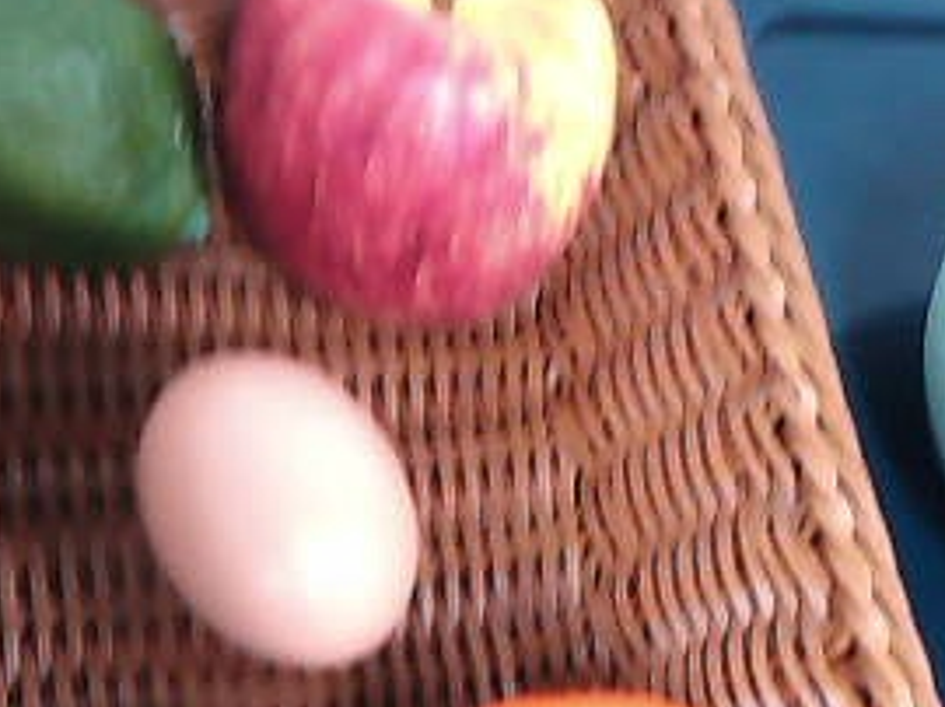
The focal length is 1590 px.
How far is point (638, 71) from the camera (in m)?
0.322
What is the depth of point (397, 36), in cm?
26.4
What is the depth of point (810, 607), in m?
0.282
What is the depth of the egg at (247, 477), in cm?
27.3
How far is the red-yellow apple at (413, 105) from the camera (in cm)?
27.5
